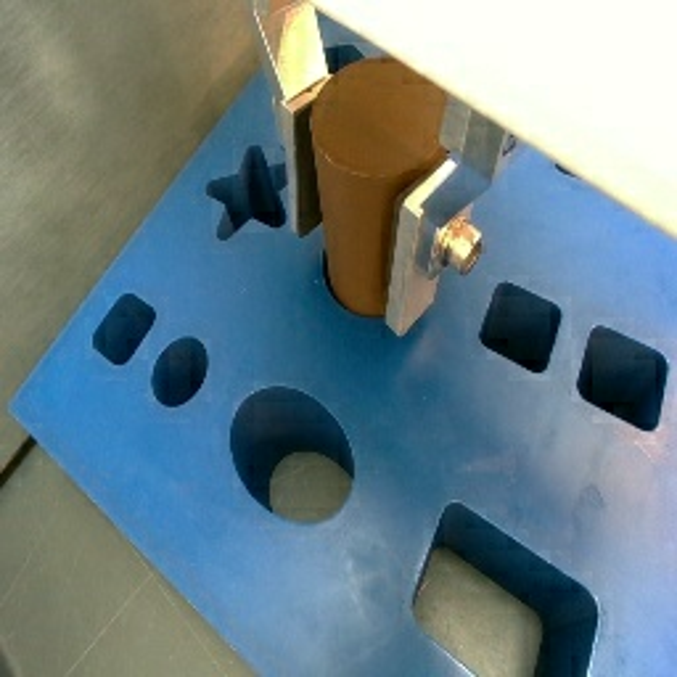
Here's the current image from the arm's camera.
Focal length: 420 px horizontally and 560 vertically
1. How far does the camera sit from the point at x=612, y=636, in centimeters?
Approximately 10.6 cm.
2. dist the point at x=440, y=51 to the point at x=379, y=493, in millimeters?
Approximately 98 mm.
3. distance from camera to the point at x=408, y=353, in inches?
Approximately 6.2 in.
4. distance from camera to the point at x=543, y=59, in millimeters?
Approximately 63 mm.
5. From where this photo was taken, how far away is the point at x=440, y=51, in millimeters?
Approximately 75 mm.
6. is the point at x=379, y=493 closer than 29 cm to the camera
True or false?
True.
